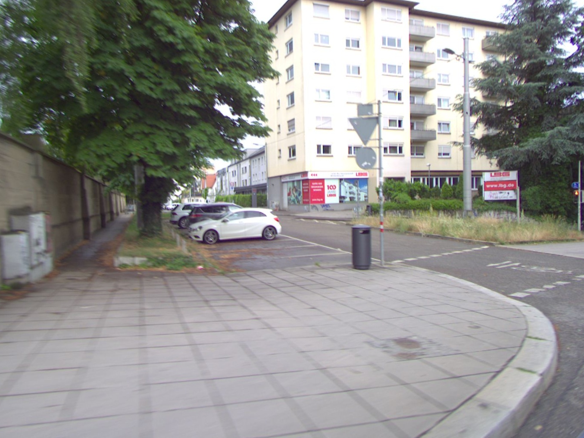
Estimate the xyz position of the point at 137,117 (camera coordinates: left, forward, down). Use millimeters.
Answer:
(4661, 12511, -2950)

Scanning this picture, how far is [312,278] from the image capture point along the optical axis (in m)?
9.32

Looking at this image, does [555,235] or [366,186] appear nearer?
[555,235]

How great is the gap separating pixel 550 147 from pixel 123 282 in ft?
107

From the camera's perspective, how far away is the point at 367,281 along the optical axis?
8754 mm

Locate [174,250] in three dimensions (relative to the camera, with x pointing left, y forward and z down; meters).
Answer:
(3.55, 12.65, 0.92)

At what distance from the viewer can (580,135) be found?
35.2 meters

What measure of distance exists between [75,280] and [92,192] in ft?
51.3

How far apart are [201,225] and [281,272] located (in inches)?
356

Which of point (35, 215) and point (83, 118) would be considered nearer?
point (35, 215)

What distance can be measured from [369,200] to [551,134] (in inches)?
739

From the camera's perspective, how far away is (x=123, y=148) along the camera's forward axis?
1215 centimetres

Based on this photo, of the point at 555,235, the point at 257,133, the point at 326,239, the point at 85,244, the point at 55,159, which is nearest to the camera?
the point at 55,159

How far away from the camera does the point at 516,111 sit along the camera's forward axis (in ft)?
123

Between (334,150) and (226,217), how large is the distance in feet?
92.1

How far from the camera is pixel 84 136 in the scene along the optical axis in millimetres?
13185

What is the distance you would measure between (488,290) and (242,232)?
40.3 feet

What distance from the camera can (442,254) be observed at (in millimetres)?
14247

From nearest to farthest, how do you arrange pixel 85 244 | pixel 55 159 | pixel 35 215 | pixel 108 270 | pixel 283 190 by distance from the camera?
1. pixel 35 215
2. pixel 108 270
3. pixel 55 159
4. pixel 85 244
5. pixel 283 190

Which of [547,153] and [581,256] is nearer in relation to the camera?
[581,256]

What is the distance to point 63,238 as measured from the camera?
45.1 ft

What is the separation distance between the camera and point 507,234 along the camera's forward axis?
18.0m

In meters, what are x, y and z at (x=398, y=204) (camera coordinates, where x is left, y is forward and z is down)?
(-9.29, 38.64, -1.21)
